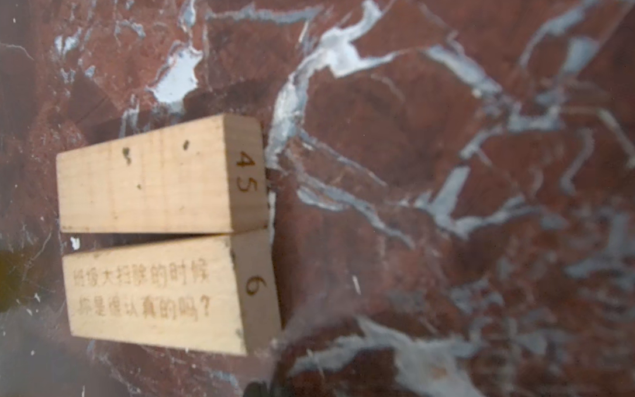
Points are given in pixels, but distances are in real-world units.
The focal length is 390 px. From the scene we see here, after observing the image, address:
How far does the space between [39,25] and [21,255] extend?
96mm

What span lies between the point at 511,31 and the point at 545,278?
0.039 meters

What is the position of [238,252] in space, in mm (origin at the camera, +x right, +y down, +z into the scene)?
(-18, 11, 87)

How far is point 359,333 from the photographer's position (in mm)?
89

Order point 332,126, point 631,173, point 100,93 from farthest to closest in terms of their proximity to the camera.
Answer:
point 100,93 > point 332,126 > point 631,173

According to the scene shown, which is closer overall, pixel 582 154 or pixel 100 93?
pixel 582 154

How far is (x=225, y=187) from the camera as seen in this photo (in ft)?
0.279

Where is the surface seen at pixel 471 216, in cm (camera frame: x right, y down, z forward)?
(2.7, 0.3, 7.7)

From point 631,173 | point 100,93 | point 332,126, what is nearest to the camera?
point 631,173

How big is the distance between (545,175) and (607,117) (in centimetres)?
1.1

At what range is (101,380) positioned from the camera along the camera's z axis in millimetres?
139

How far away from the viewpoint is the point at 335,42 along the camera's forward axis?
3.38 inches

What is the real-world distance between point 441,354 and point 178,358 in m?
0.078

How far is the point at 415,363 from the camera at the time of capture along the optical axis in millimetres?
84

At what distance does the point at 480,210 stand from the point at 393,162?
0.018m

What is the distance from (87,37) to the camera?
0.130 meters

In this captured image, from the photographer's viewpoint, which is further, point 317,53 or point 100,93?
point 100,93

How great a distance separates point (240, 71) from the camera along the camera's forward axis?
0.324 feet

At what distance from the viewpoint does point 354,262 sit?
0.088 m

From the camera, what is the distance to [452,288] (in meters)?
0.079

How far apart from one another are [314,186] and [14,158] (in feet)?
0.517

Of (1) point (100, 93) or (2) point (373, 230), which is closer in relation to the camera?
(2) point (373, 230)

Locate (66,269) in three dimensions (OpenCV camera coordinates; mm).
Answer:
(-81, 21, 119)
